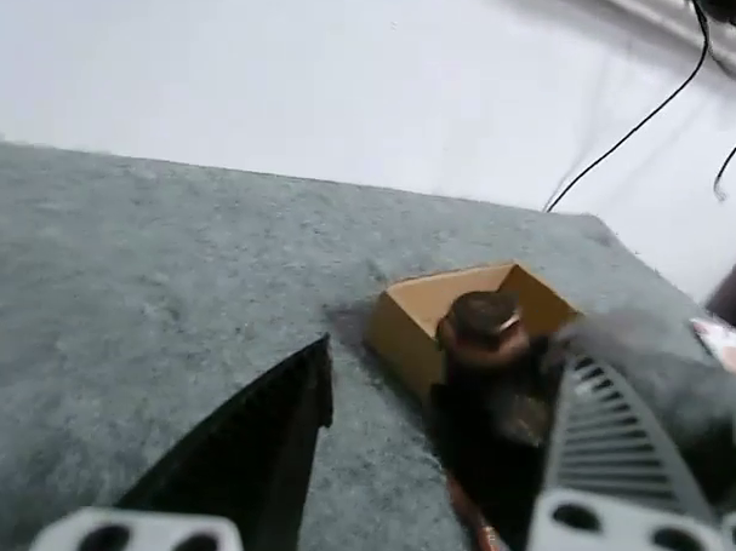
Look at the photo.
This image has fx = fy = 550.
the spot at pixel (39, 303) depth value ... 0.265 meters.
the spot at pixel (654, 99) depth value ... 0.663 meters.
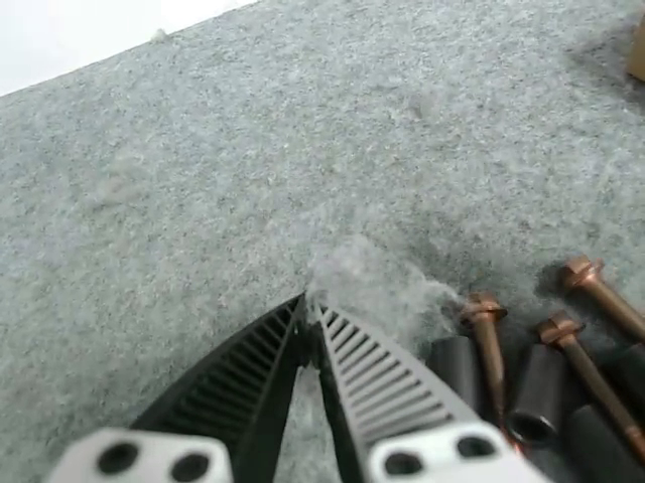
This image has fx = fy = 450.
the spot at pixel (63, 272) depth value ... 0.253 meters.
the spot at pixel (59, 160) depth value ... 0.309 meters.
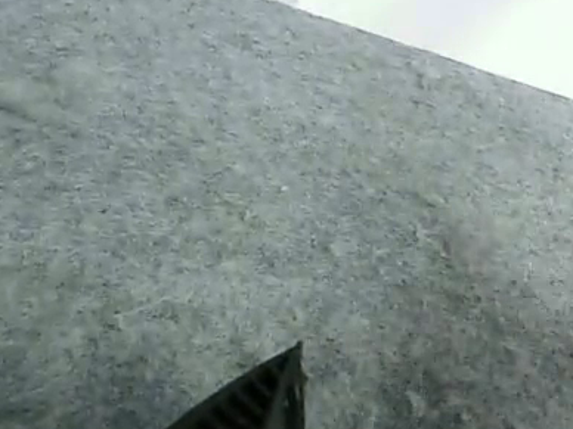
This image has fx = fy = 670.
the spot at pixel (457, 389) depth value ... 0.238 meters.
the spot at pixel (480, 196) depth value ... 0.330 meters.
